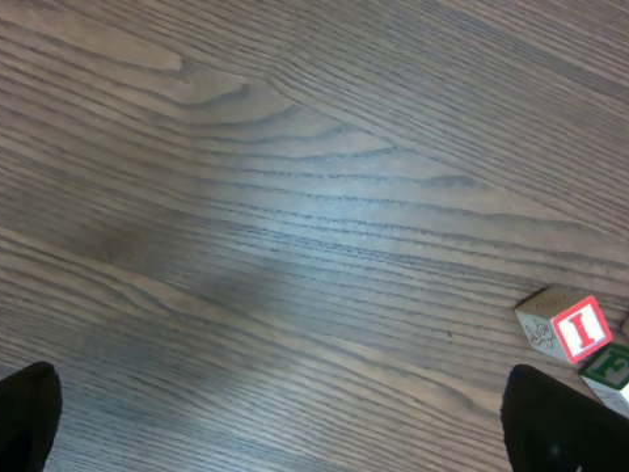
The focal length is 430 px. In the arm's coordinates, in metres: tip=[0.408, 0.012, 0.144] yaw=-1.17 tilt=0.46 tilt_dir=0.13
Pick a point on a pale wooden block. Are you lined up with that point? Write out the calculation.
Pale wooden block: at (560, 315)
Where the gripper would land: (238, 293)
Error right in the image ≈ 0.177 m
Error up in the image ≈ -0.010 m
Image right, in the arm's axes = (cos(yaw), sin(yaw)) = (cos(-1.17), sin(-1.17)) = (0.390, -0.921)
Image up, in the arm's axes = (-sin(yaw), cos(yaw)) = (0.921, 0.390)
Move = error right × image right + error up × image up = 0.177 × (0.390, -0.921) + (-0.010) × (0.921, 0.390) = (0.060, -0.167) m
Goal = tip + move = (0.408, 0.012) + (0.060, -0.167) = (0.468, -0.155) m
Distance to move = √(0.060² + (-0.167)²) = 0.177 m
Lined up (within 0.02 m)? 0.177 ≥ 0.02, so no
